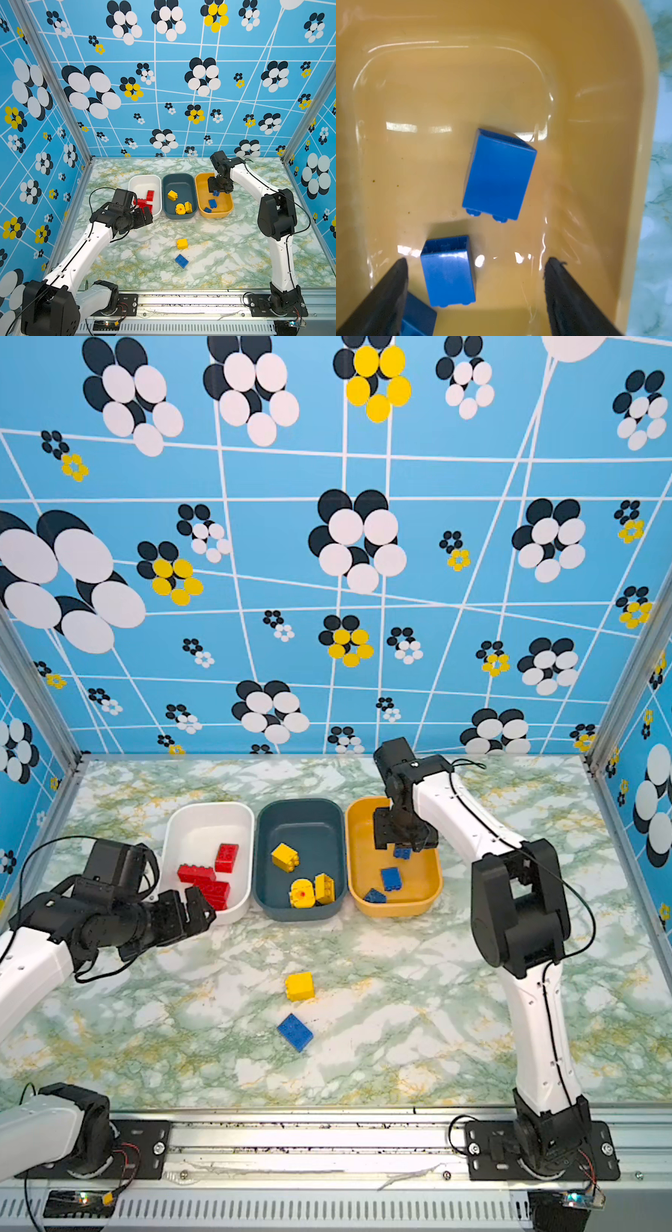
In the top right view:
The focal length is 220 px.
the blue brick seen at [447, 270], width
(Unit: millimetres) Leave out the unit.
33
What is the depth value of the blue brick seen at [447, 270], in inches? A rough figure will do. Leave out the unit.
6
